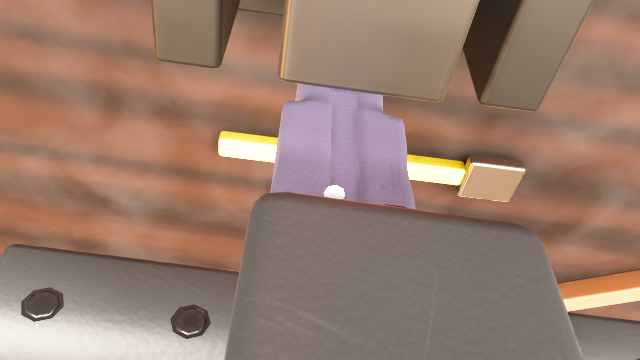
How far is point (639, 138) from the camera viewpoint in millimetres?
281

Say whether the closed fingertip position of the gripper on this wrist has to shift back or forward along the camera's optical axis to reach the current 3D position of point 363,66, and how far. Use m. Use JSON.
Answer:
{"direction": "back", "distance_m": 0.032}

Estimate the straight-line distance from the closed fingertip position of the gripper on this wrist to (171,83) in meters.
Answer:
0.137

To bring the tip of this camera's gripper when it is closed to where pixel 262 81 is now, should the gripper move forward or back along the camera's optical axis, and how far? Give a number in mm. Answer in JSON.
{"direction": "forward", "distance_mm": 109}

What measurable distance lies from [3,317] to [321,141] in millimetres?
66

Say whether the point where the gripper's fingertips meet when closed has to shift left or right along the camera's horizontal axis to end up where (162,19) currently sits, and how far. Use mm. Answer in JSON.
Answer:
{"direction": "left", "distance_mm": 44}

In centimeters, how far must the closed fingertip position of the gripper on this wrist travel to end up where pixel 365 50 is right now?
3.5

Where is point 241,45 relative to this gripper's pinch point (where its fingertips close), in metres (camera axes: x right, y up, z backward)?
(-0.040, 0.036, -0.096)

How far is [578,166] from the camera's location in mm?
296

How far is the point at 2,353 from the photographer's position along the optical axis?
0.202 ft

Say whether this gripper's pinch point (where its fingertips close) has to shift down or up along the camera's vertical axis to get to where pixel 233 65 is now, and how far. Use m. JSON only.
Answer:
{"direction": "up", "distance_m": 0.028}

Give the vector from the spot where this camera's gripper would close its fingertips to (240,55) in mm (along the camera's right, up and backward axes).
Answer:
(-41, 32, -99)

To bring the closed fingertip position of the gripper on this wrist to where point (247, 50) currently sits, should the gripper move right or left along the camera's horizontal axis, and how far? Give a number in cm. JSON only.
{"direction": "left", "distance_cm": 3.7}

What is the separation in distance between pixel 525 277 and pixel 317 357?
2.3cm

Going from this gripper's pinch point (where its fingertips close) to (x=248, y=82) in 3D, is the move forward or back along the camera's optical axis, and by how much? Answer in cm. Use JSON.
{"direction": "forward", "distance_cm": 11.0}

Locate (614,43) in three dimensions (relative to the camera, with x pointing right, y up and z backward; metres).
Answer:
(0.131, 0.061, -0.245)

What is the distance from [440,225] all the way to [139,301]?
39 mm

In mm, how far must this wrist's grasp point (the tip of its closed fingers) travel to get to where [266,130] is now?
134

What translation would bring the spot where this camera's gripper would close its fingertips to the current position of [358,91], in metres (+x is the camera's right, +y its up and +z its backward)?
(0.005, -0.005, 0.026)

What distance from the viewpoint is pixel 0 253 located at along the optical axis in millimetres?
366
